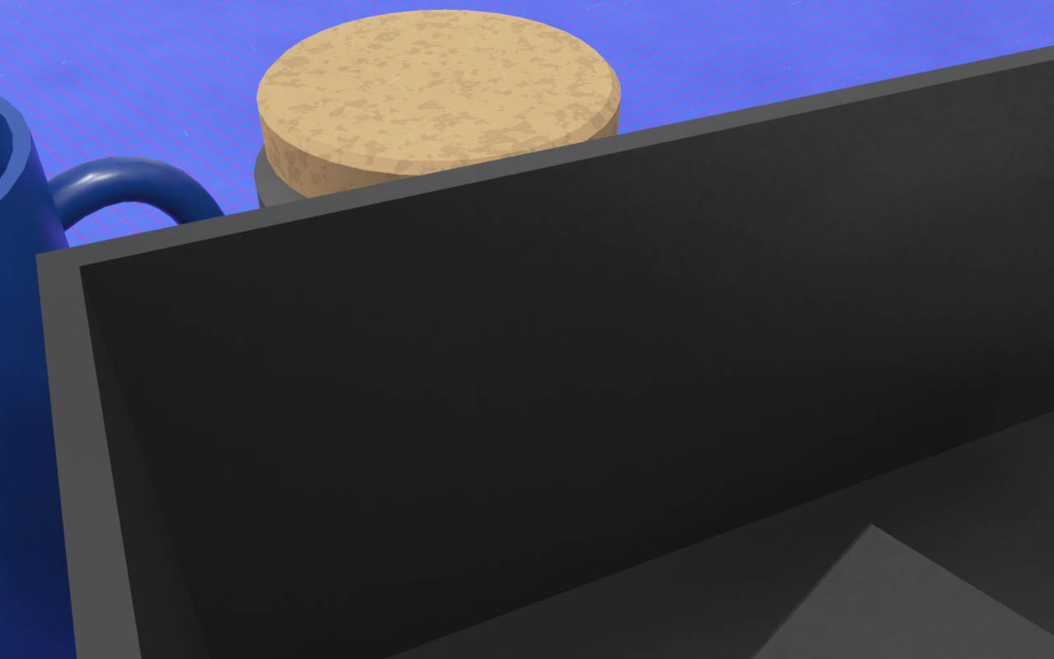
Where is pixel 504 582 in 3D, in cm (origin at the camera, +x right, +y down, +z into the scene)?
(-0.5, 5.7, 22.0)

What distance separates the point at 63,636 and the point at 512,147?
5.47 inches

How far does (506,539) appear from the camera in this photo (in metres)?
0.21

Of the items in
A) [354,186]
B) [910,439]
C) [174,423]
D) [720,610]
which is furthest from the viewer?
[910,439]

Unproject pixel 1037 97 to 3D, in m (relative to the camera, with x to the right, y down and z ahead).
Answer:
(0.103, -0.047, 0.197)

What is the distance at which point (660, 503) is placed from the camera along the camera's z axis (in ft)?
0.75

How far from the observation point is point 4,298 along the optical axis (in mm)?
168

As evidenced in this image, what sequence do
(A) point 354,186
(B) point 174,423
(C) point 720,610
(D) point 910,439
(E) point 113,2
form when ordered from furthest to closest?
(E) point 113,2
(D) point 910,439
(C) point 720,610
(A) point 354,186
(B) point 174,423

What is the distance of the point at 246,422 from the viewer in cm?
16.2

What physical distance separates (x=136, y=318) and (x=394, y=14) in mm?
125

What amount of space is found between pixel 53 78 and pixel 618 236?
37.5 centimetres

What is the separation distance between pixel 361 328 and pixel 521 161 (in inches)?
1.48

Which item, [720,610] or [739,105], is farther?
[739,105]

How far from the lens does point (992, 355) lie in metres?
0.25

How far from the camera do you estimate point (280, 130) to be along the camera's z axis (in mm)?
195

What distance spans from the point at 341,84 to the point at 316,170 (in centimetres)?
2.8

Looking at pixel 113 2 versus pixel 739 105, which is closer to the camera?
pixel 739 105

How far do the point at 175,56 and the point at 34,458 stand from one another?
334 millimetres

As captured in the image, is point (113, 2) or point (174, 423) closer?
point (174, 423)

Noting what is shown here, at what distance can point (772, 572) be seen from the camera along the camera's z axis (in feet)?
0.78

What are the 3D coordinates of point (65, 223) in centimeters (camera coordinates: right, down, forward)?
(-9.4, -2.2, 19.9)

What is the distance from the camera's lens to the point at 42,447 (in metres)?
0.18

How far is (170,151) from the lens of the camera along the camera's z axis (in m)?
0.40
